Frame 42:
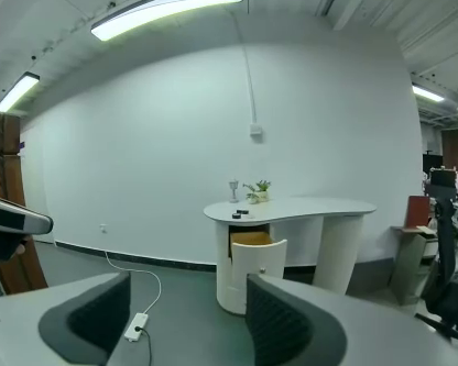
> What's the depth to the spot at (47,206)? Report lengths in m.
1.63 m.
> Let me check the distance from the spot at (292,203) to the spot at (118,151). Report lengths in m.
1.75 m.
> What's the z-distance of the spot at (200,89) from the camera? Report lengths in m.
1.46 m.
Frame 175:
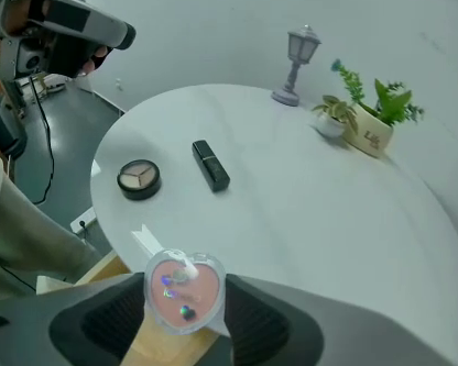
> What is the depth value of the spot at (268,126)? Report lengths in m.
0.32 m.
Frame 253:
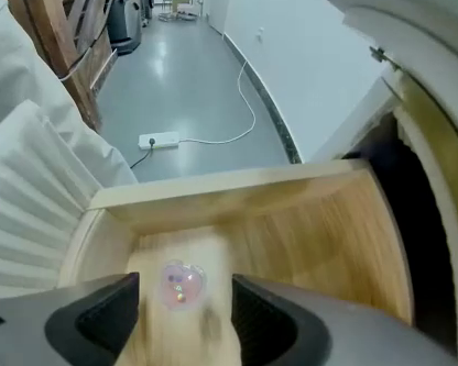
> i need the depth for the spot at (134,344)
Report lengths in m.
0.11 m.
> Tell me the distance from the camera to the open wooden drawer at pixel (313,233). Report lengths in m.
0.23 m.
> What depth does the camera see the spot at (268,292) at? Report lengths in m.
0.08 m.
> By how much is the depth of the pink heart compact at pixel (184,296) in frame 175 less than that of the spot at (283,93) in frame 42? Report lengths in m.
1.35 m.
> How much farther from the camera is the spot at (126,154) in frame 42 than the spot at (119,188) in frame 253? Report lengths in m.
1.43 m.
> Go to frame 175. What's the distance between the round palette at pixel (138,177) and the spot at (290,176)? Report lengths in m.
0.20 m.
